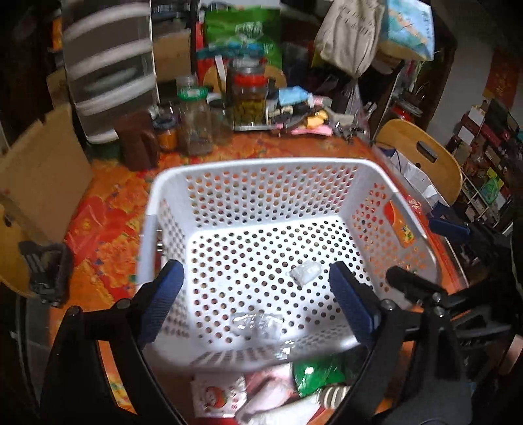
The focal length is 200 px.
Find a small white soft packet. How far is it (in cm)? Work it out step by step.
Pixel: (306, 273)
Endpoints: (293, 280), (320, 263)
Apparent size = √((320 - 293)² + (280 - 263)²) = 32 px
Physical size ≈ 4.2 cm
Distance from the camera = focal length · physical size / apparent size = 200 · 4.2 / 32 = 26.2 cm
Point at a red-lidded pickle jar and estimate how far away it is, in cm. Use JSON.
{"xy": [250, 98], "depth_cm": 45.9}
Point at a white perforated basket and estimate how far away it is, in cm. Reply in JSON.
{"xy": [248, 170], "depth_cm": 24.3}
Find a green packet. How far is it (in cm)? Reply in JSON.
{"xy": [319, 373], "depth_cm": 17.5}
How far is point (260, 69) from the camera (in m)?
0.440
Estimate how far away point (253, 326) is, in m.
0.217
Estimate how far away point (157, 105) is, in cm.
41.0
